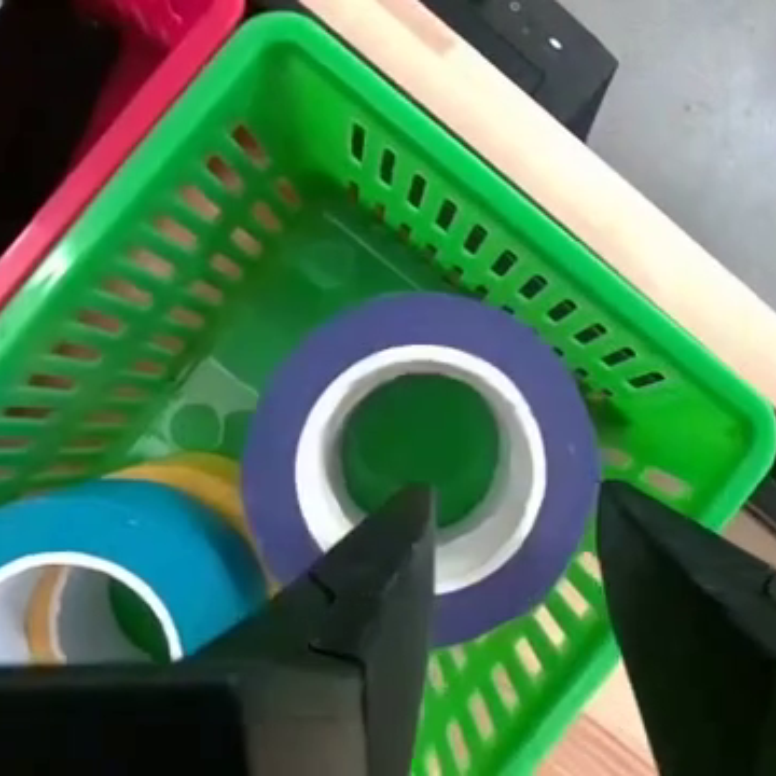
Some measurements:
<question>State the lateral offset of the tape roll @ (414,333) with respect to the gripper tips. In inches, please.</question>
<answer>The left/right gap between the gripper fingers and the tape roll @ (414,333) measures 0.7 inches to the left.</answer>
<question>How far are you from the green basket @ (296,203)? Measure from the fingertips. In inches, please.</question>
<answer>Straight-line range from the fingertips to the green basket: 3.6 inches.</answer>
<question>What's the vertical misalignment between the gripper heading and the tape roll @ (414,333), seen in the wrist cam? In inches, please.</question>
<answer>The up/down move of the end effector in its own frame that lines it up with the tape roll @ (414,333) is 0.9 inches up.</answer>
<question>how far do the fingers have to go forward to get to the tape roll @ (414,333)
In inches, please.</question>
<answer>The approach depth from the fingertips to the tape roll @ (414,333) is about 0.7 inches.</answer>
